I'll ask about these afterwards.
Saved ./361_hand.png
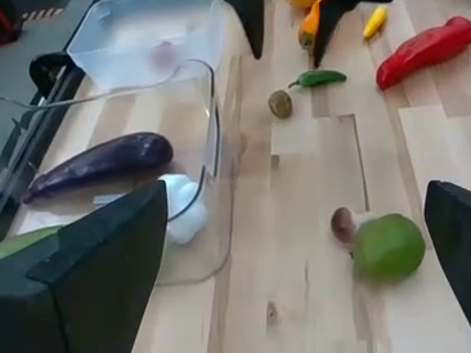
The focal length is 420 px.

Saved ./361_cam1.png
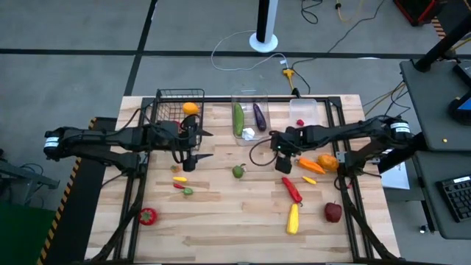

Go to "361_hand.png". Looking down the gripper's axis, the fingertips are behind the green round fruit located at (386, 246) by 5.8 inches.
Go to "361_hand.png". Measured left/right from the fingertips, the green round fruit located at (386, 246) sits 3.0 inches to the right.
